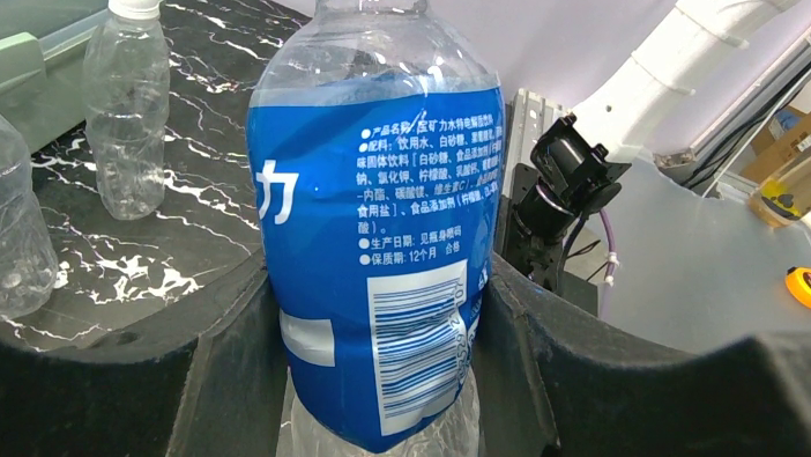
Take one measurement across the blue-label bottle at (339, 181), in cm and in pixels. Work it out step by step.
Real size ≈ 5.1 cm
Endpoints: (252, 181), (501, 181)
Size in pixels = 501 − 252 = 249 px
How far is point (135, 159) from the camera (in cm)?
40.2
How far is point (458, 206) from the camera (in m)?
0.094
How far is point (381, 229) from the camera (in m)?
0.090
